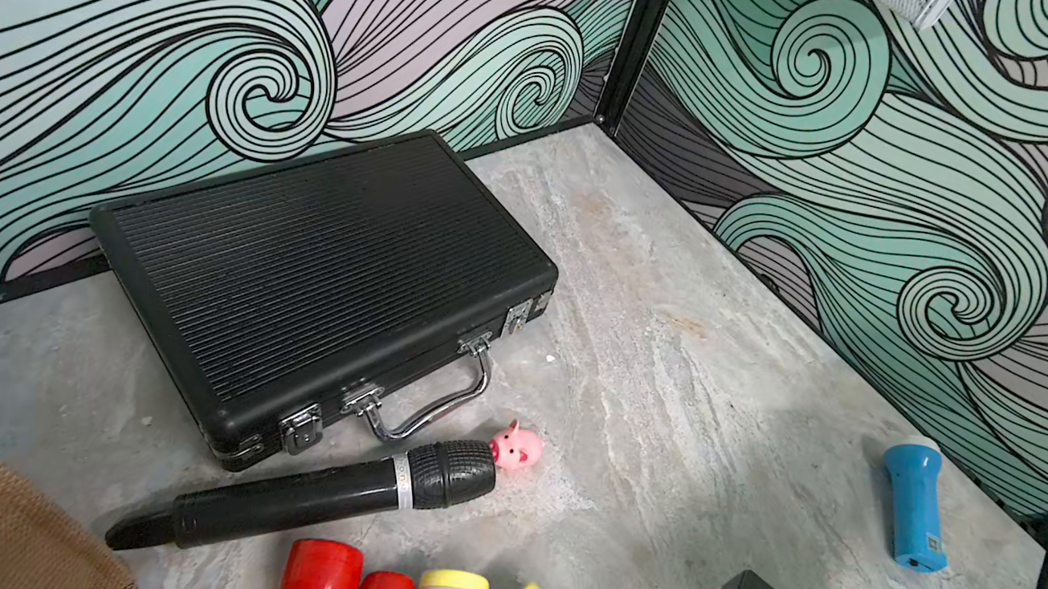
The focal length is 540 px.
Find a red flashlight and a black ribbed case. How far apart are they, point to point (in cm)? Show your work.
Red flashlight: pixel (321, 577), depth ≈ 32.3 cm
Black ribbed case: pixel (311, 279), depth ≈ 40.1 cm
Difference across the image ≈ 18.2 cm
Depth difference = 40.1 - 32.3 = 7.8 cm
Straight-line distance = √(difference across the image² + depth difference²) = √(18.2² + 7.8²) = 19.8 cm
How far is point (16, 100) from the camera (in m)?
0.356
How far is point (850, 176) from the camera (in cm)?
62.1
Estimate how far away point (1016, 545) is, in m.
0.553
